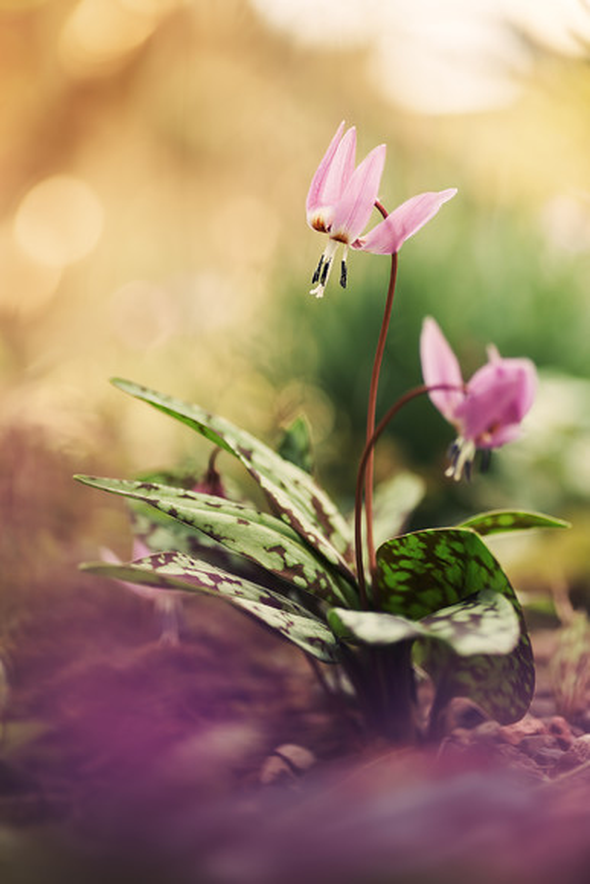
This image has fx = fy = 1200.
Please tell me the depth of the reddish stem @ column 374, row 401 as seen from the camera. (Unit: centimetres) Just the number.

35.3

From this photo, how wide is the pink flower @ column 357, row 203? (Unit: centimetres) Just the number.

4.2

Let's figure out how wide the reddish stem @ column 374, row 401 is. (Unit: centimetres) Just the number.

0.2

Tell me the actual length of the small stone @ column 285, row 764. (Unit: centimetres) Just the number.

1.7

